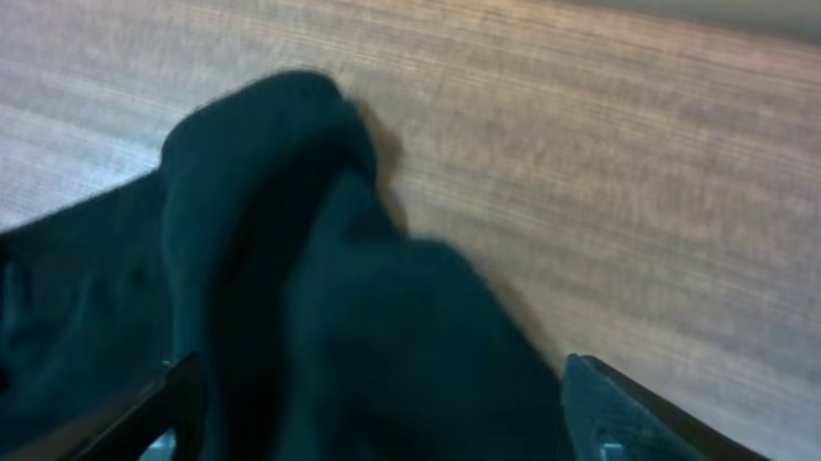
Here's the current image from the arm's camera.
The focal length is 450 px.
**Determine the axial distance between the fingertips and the black cloth seen at (239, 260). I need it in metres. A rough figure will do. Leave out the unit.**
0.04

**can u tell if the black cloth seen at (239, 260) is left or right of gripper**
left

